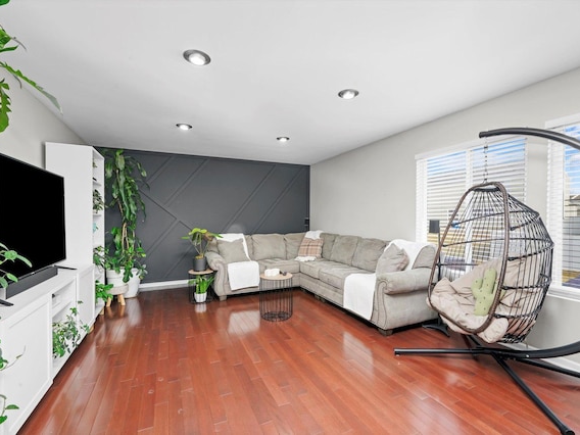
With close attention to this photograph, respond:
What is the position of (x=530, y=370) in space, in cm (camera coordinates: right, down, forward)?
(202, 128, 228)

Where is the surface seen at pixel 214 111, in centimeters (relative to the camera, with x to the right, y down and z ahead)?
(-84, -118, 307)

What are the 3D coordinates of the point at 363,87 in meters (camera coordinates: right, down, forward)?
(0.67, -1.19, 2.49)

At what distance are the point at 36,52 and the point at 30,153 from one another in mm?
1048

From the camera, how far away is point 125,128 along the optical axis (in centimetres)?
364

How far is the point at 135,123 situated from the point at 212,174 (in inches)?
77.5

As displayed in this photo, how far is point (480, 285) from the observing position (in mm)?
2525

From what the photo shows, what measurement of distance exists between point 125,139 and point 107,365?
124 inches

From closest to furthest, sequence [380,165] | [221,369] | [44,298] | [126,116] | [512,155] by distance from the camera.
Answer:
[44,298], [221,369], [512,155], [126,116], [380,165]

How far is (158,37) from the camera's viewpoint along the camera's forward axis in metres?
1.81

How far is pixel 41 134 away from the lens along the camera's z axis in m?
2.83

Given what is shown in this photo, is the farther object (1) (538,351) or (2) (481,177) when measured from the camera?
(2) (481,177)

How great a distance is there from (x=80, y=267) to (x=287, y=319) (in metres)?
2.35

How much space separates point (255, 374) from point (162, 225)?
11.8 ft

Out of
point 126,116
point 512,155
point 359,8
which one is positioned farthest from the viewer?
point 126,116

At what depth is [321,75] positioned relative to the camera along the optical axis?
228 centimetres

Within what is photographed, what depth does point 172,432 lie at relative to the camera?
1645 mm

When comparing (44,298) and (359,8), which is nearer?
(359,8)

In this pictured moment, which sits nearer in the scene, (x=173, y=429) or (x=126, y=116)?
(x=173, y=429)

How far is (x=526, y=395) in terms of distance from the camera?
196 centimetres

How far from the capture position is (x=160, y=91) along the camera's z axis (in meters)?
2.58

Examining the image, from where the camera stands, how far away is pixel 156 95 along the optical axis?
8.75 feet

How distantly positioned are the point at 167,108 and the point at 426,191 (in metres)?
3.28
